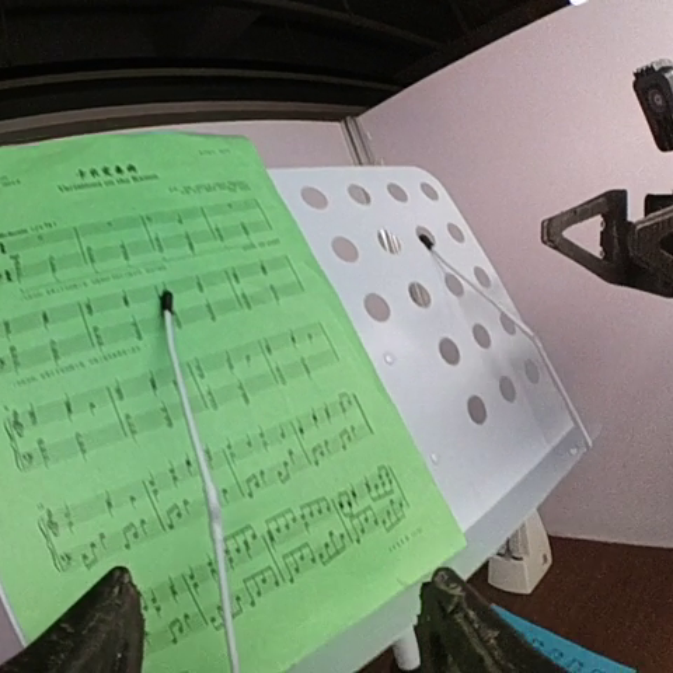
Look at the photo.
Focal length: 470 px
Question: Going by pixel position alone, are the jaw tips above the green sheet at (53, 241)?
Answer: No.

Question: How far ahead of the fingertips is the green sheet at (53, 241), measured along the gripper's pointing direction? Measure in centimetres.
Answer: 15.1 centimetres.

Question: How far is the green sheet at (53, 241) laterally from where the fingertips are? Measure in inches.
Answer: Left: 4.4 inches.

